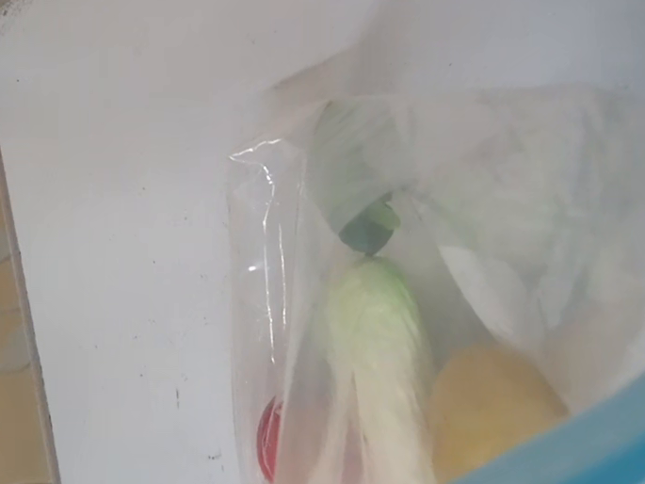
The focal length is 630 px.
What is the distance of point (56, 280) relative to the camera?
0.50m

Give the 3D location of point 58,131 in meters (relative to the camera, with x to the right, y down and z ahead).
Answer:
(-0.217, -0.083, 0.500)

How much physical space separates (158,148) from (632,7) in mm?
291

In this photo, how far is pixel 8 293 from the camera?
53.8cm

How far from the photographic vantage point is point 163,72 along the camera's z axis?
43.8 cm

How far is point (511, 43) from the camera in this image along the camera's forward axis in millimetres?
318

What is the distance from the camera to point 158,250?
0.44 metres

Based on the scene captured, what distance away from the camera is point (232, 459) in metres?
0.40

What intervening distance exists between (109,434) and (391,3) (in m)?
0.34

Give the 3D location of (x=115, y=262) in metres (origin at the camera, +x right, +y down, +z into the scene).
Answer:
(-0.158, 0.015, 0.462)

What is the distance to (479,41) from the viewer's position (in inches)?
12.83

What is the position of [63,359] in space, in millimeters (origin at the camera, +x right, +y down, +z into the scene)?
(-213, 90, 492)

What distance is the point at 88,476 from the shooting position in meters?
0.47

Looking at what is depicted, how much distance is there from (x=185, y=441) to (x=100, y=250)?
0.499ft

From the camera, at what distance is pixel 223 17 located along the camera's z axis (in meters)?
0.41
